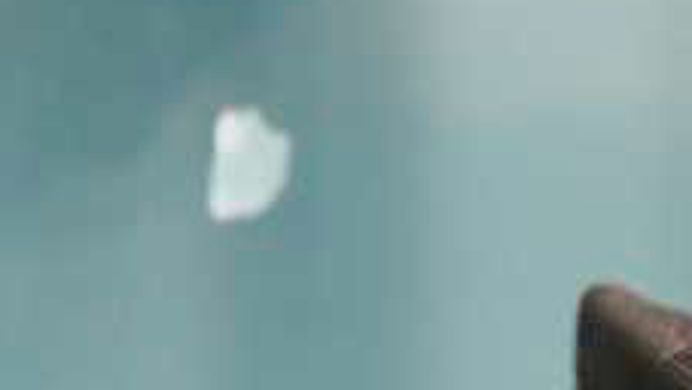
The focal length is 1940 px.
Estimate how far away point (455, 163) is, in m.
0.31
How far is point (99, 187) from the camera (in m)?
0.31
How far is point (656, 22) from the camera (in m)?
0.32
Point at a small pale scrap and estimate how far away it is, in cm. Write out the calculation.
Position in the image: (248, 144)
Edge pixels: (244, 220), (256, 108)
Apparent size = sqrt((256 - 244)**2 + (220 - 108)**2) = 113 px
Actual size ~ 1.9 cm
Distance from the camera = focal length * actual size / apparent size = 1940 * 1.9 / 113 = 32.6 cm
